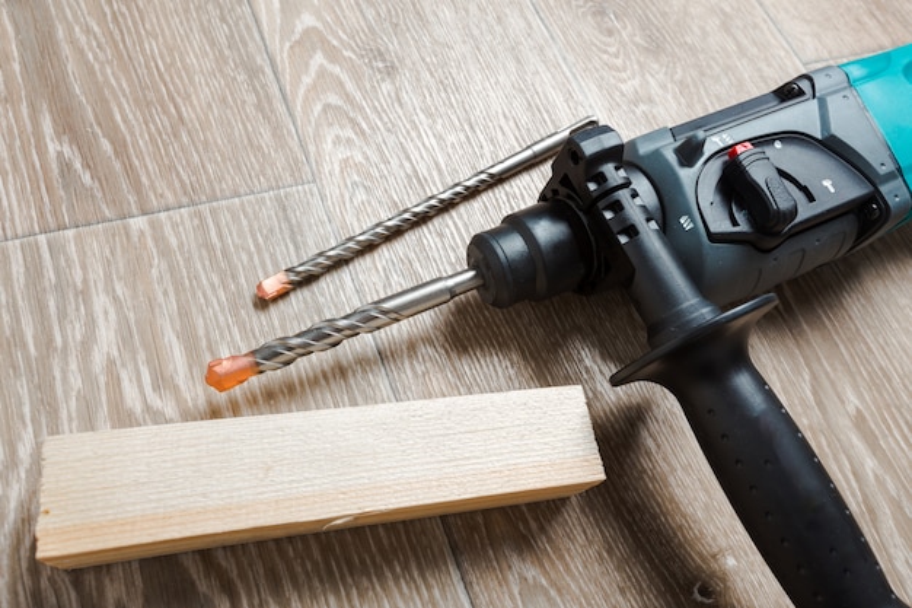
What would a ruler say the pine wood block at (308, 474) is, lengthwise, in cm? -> 20.4 cm
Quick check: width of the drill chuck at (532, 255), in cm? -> 4.7 cm
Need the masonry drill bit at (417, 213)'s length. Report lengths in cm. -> 16.5 cm
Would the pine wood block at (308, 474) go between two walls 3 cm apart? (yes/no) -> no
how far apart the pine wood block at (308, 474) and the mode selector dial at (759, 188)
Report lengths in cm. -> 21.3 cm
